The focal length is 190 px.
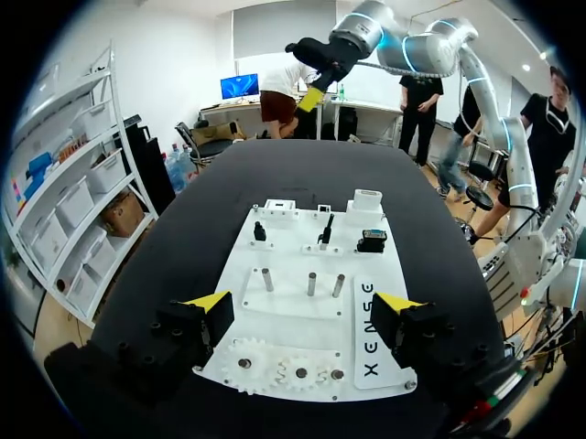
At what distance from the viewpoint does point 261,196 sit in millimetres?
407

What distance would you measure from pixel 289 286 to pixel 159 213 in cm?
179.0

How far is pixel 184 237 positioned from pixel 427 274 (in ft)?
1.37

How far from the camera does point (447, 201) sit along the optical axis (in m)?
1.70

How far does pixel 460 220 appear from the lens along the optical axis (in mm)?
1411

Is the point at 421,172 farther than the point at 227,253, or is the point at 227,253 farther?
the point at 421,172

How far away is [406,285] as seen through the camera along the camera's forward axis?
23.3 centimetres

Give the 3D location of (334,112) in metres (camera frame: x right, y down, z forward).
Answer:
(0.455, -1.541, 2.337)

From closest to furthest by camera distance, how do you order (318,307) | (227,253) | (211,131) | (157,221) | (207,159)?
(318,307) < (227,253) < (157,221) < (207,159) < (211,131)

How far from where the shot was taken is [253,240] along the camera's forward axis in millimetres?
301

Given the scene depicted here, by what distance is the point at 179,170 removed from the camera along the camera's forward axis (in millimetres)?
1654

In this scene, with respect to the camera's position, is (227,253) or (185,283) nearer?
(185,283)

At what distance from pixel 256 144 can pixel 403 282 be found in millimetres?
677

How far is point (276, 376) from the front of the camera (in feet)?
0.47

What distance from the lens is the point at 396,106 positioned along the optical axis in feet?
7.28

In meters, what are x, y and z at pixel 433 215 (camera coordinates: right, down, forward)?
(0.293, -0.019, 0.357)

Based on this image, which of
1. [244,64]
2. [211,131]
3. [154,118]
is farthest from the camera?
[244,64]

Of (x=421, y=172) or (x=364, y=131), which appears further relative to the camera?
(x=364, y=131)

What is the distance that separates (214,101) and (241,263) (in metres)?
3.16

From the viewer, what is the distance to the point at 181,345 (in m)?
0.05

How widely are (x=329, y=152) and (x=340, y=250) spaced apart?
43.4cm

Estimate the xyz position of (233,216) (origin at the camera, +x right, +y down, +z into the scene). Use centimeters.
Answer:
(-13.0, -1.4, 35.4)

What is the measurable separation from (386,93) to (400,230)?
9.294 ft
